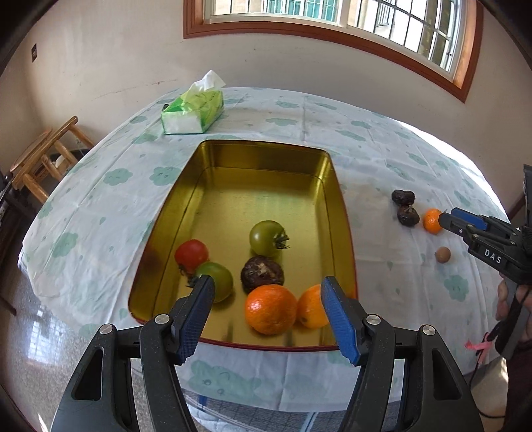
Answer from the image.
Would the gripper, opening to 50 millimeters, be too small for the green tomato at (268, 237)? Reply YES or NO.
NO.

Is the gold tin tray at (231, 185) positioned nearer to the camera than the dark wrinkled fruit at (261, 270), or farther away from it? Answer with closer or farther.
farther

Considering only the image's vertical axis, to reach the dark wrinkled fruit at (261, 270), which way does the gold tin tray at (231, 185) need to move?
down

Depth relative to the camera, the gold tin tray at (231, 185) vs the red tomato at (193, 252): closer or farther?
farther

